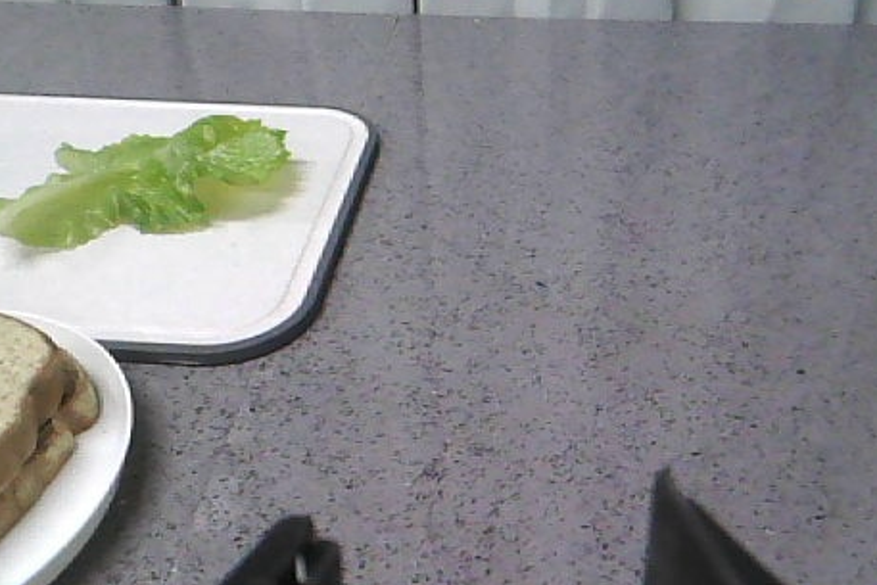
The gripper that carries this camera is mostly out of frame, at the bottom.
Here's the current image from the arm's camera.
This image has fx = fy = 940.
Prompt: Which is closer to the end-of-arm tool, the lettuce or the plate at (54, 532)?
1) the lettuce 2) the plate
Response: 2)

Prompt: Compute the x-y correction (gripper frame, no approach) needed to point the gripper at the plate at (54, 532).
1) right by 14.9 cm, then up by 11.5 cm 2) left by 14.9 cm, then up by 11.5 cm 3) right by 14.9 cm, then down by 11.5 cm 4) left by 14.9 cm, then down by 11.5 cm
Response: 4)

